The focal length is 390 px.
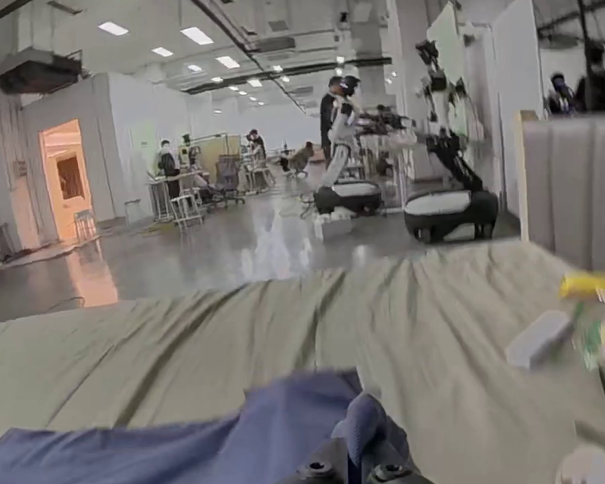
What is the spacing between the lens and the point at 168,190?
236.14 inches

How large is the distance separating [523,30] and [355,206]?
232.9 cm

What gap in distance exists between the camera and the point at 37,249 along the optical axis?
635.0 centimetres

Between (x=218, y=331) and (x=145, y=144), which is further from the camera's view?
(x=145, y=144)

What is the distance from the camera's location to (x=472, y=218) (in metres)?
2.563

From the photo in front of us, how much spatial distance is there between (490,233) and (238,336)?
2405 mm

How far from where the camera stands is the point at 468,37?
364.1 cm

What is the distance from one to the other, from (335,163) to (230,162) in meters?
2.937

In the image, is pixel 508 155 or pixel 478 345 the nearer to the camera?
pixel 478 345

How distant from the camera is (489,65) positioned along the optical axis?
309.3 cm

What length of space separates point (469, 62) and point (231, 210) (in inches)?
162.14

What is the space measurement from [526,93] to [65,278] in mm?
4950

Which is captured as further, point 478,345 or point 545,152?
point 545,152

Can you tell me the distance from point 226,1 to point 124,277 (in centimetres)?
636.6

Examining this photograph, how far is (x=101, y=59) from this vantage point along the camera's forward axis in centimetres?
665.2

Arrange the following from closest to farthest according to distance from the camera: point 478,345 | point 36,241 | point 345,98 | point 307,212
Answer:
point 478,345 → point 345,98 → point 307,212 → point 36,241

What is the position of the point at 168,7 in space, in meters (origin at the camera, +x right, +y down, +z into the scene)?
(-2.682, -4.506, 6.435)

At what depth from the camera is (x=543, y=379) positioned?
1.394 ft

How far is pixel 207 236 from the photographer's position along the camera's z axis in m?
4.734

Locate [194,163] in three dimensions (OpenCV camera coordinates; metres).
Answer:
(-1.817, -1.316, 6.317)

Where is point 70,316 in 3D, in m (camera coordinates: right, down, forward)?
(-0.719, 0.207, 1.051)

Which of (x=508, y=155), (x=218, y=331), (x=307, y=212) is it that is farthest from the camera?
(x=307, y=212)

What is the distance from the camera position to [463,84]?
8.312 ft
